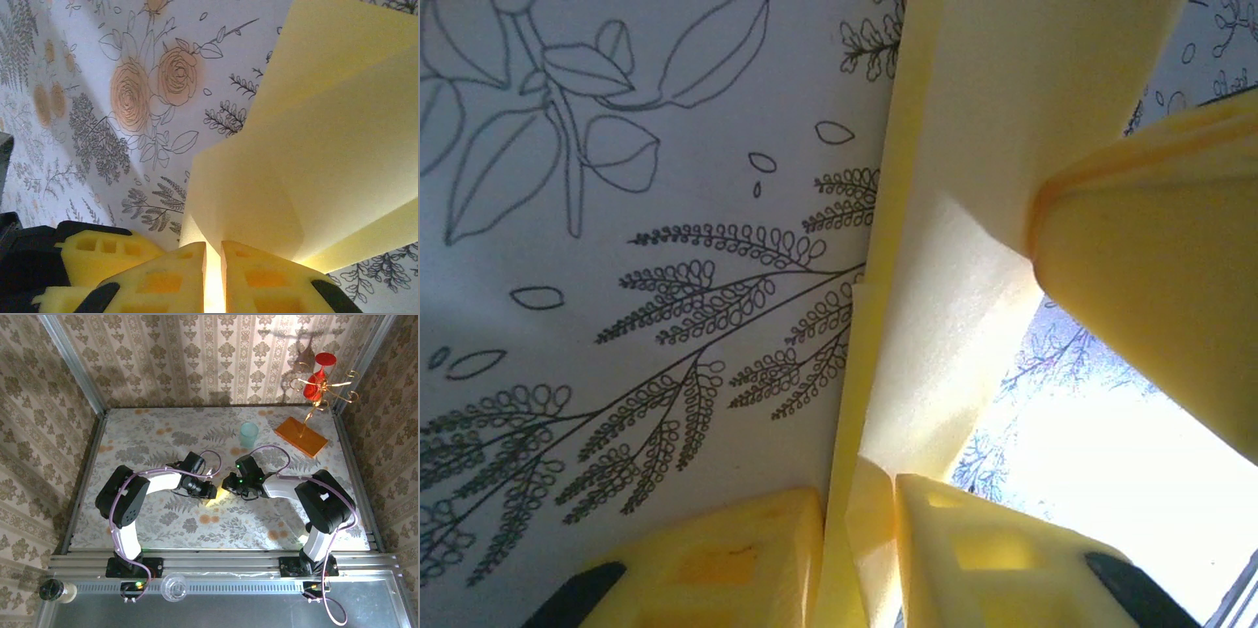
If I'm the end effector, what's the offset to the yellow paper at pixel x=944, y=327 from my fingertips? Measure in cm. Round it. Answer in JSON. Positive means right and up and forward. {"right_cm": 2, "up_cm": 3, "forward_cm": 1}
